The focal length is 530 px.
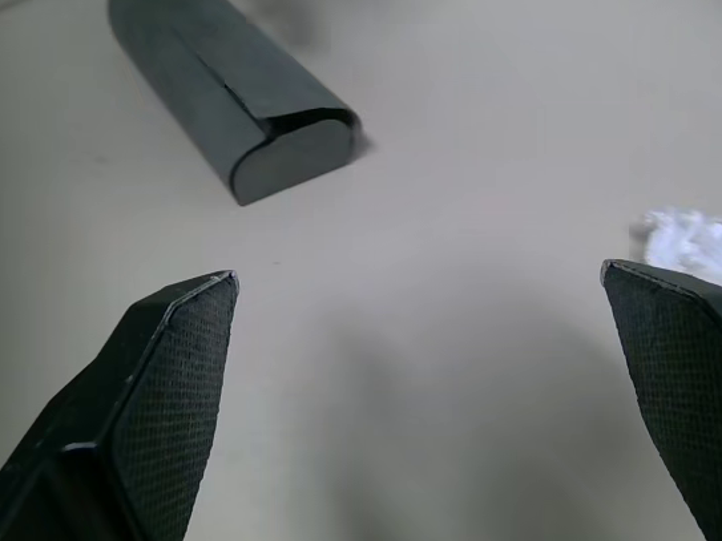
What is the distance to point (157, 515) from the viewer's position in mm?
66

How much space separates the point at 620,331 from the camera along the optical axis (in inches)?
3.73

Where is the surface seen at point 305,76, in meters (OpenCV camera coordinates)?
(-0.025, -0.088, 0.237)

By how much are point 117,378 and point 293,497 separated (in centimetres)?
9.8

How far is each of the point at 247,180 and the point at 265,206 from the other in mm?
16

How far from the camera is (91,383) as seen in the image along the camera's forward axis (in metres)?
0.062

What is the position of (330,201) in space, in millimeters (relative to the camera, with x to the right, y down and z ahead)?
(-13, -32, 238)

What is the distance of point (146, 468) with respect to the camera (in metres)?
0.063

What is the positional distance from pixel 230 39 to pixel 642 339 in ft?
0.759

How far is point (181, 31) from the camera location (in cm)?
25.4

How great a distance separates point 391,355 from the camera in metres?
0.179

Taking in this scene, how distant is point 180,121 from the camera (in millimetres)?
262

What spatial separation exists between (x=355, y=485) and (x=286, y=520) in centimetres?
2.2

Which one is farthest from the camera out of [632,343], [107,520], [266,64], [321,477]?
[266,64]

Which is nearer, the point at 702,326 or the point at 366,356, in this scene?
the point at 702,326

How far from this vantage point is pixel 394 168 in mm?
255

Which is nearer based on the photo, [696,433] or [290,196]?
[696,433]

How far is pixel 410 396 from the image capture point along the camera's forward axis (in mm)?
170

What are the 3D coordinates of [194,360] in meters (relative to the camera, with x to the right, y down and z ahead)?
(-0.025, 0.013, 0.079)

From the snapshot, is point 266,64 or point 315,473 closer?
point 315,473

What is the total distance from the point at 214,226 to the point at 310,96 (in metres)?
0.069

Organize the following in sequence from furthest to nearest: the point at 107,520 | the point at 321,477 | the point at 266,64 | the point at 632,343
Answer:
the point at 266,64
the point at 321,477
the point at 632,343
the point at 107,520
